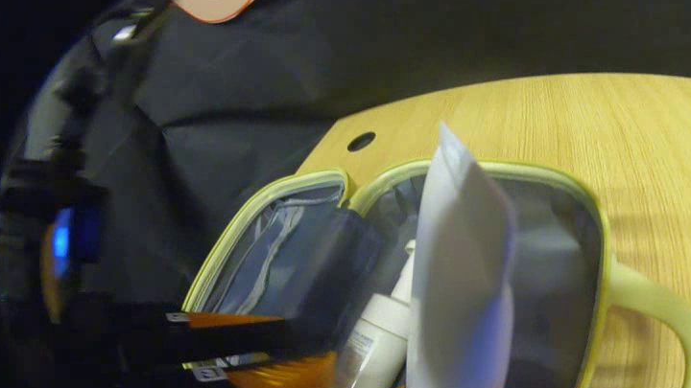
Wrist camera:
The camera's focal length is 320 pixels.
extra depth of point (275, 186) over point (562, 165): 137 mm
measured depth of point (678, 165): 197 mm
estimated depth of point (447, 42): 450 mm
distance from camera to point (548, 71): 419 mm
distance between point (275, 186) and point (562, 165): 346 mm
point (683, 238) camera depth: 152 mm
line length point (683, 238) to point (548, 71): 385 mm
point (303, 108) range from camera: 630 mm
